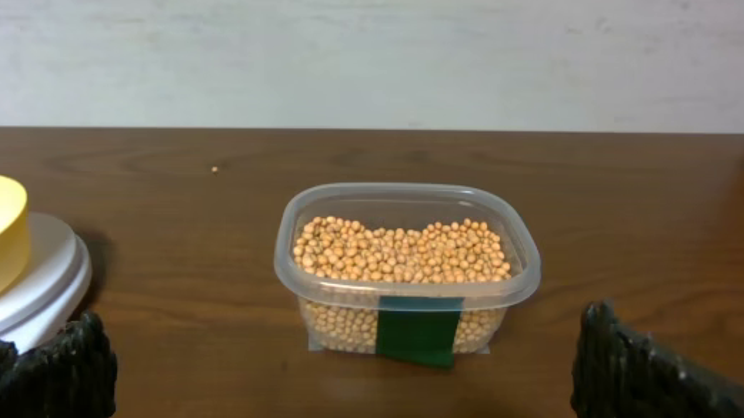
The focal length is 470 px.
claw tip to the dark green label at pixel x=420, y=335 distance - 20 centimeters
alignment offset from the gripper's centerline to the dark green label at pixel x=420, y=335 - 5 centimeters right, 12 centimeters down
